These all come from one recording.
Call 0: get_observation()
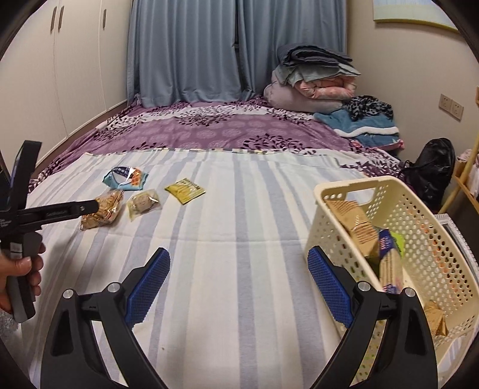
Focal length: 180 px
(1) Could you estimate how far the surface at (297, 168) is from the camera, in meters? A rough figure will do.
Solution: 0.47
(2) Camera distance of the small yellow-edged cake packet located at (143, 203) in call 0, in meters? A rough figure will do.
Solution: 0.29
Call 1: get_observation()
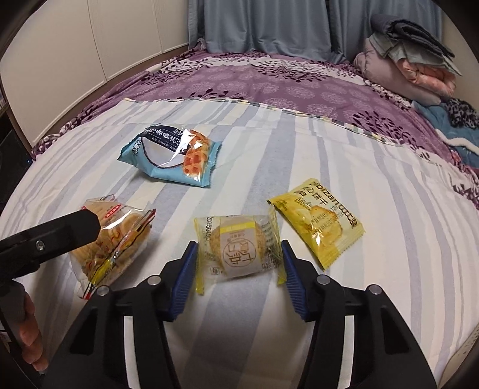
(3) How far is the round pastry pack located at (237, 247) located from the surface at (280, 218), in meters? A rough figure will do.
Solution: 0.05
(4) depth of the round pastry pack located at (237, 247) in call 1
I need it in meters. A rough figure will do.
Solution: 0.11
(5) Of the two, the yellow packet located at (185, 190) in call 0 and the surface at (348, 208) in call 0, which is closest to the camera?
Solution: surface at (348, 208) in call 0
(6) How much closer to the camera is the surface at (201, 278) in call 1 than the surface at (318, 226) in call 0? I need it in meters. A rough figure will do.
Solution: 0.08
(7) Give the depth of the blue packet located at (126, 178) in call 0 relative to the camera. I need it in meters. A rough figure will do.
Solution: 0.37
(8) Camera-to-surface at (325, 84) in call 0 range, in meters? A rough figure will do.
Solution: 0.99
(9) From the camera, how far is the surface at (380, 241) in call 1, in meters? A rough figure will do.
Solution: 0.12
